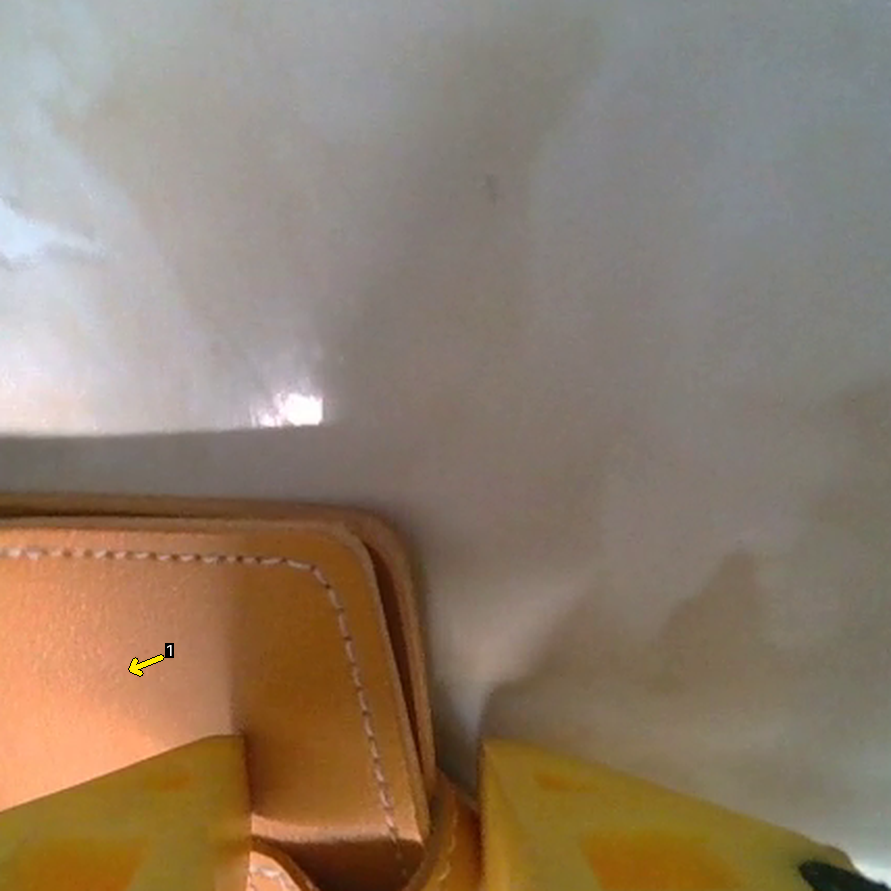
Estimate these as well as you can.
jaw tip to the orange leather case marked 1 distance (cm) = 3.0
